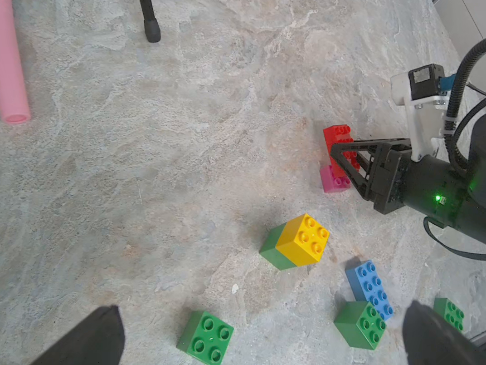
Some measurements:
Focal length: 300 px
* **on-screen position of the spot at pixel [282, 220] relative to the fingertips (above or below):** above
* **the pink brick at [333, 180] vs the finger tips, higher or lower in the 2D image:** higher
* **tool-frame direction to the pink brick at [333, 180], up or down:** down
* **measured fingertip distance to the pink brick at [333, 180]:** 311 mm
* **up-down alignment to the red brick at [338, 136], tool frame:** 91 mm down
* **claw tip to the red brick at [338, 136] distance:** 341 mm
